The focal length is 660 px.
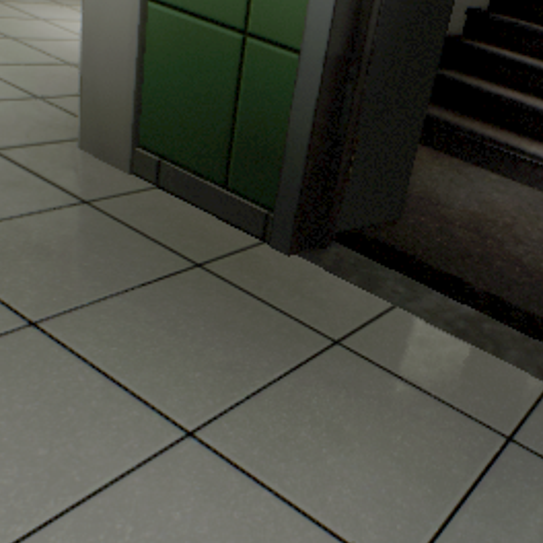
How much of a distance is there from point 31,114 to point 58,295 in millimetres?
1440

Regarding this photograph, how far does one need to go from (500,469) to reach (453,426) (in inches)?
5.9

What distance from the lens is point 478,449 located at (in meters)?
1.41

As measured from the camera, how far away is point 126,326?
1.67 metres

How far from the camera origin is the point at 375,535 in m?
1.18

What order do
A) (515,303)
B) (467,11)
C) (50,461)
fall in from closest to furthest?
1. (50,461)
2. (515,303)
3. (467,11)

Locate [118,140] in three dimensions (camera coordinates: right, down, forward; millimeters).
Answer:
(-519, -468, 2498)

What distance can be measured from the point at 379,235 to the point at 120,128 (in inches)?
39.1

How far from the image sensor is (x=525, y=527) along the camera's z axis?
1.22m

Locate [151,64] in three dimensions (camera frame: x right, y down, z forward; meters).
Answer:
(-0.38, -0.70, 2.32)

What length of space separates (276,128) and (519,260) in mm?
1045

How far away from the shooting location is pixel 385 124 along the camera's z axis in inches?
86.9

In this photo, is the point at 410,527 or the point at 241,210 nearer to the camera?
the point at 410,527

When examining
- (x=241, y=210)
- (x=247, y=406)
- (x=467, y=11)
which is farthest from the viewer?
(x=467, y=11)

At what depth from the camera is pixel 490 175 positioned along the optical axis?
327 cm

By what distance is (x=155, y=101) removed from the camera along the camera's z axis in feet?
7.74

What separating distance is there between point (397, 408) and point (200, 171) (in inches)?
45.7

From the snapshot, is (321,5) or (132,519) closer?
(132,519)

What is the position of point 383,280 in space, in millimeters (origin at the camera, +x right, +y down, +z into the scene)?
(366, 30, 2059)

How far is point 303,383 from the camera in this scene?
1547 mm

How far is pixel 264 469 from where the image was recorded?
4.25ft

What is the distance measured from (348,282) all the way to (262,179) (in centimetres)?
44

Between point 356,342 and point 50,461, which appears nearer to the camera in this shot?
point 50,461
